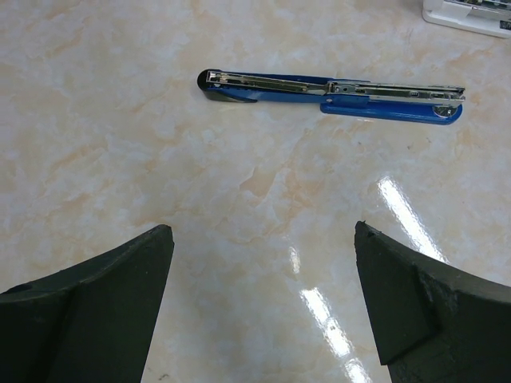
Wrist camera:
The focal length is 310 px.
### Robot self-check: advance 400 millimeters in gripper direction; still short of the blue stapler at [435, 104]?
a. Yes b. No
b. No

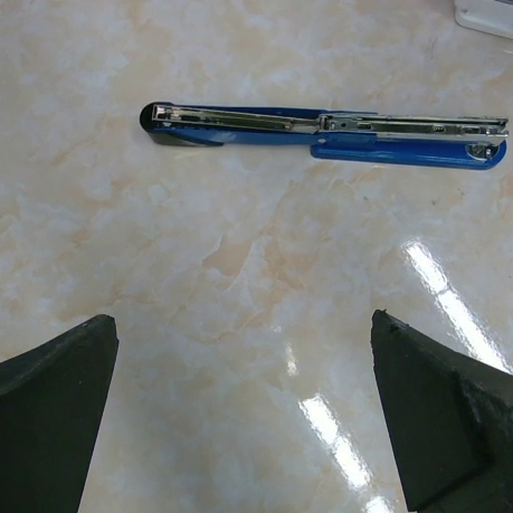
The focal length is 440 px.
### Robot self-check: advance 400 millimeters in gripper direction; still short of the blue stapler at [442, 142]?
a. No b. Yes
a. No

